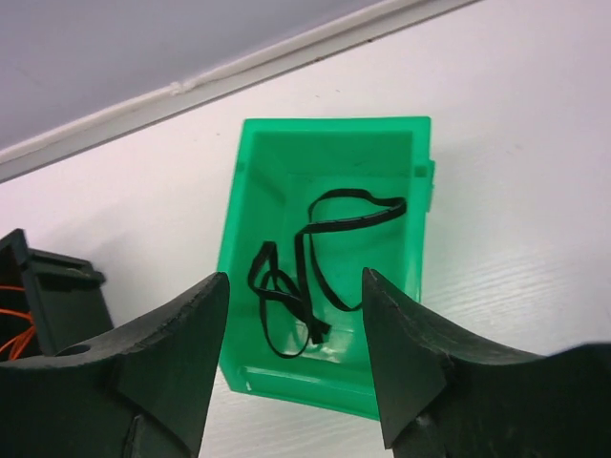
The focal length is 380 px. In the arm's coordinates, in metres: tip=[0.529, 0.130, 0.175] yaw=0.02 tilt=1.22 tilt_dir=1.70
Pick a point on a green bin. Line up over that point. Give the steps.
Green bin: pixel (249, 206)
Spot straight below the gripper: (355, 316)
Gap right in the picture ≈ -0.057 m
Gap up in the picture ≈ 0.068 m
Picture right, in the arm's axes = (cos(yaw), sin(yaw)) = (cos(0.02), sin(0.02)) = (1.000, 0.020)
Picture up, in the arm's axes = (-sin(yaw), cos(yaw)) = (-0.020, 1.000)
Move = gap right × picture right + gap up × picture up = -0.057 × (1.000, 0.020) + 0.068 × (-0.020, 1.000) = (-0.058, 0.067) m
Target = tip + move = (0.529, 0.130) + (-0.058, 0.067) = (0.471, 0.197) m
Length of the move = √((-0.058)² + 0.067²) = 0.089 m
Lined up to begin with (within 0.02 m)? 0.089 ≥ 0.02, so no
